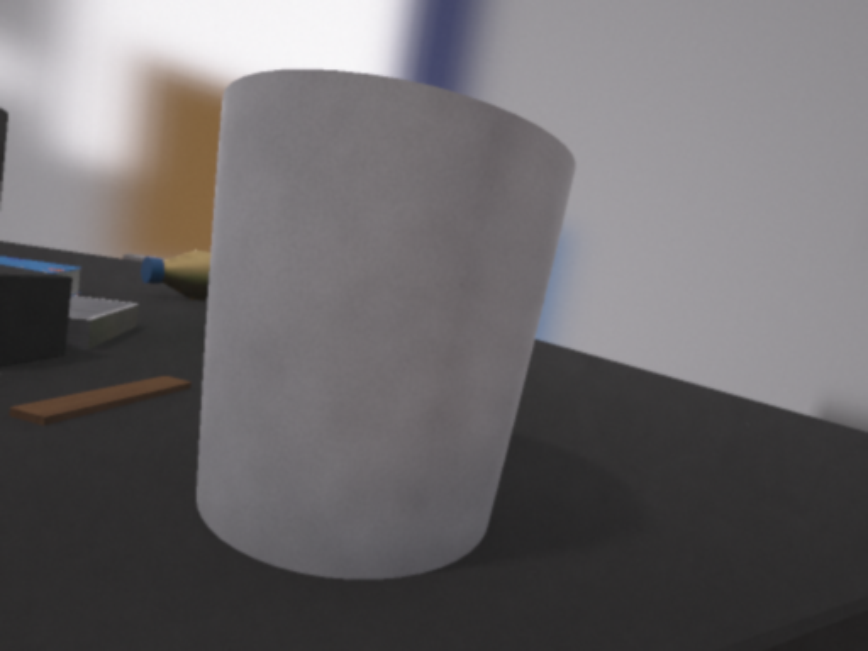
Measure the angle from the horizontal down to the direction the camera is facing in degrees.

5 degrees

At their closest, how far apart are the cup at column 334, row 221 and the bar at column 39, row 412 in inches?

2.4 inches

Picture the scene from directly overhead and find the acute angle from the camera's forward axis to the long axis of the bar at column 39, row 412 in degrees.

11 degrees

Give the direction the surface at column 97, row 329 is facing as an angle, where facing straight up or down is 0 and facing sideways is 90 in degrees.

90 degrees

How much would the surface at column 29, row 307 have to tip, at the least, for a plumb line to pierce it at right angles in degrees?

90 degrees

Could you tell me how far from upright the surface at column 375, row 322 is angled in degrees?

3 degrees

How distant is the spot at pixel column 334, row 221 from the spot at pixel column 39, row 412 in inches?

5.4 inches

